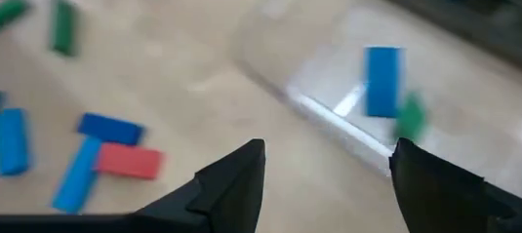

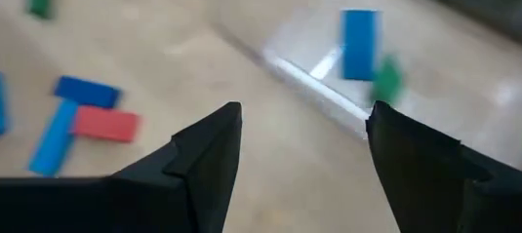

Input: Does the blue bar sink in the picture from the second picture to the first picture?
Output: Yes.
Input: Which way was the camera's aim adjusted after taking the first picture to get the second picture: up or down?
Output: Down.
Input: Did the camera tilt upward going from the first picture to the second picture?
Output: No.
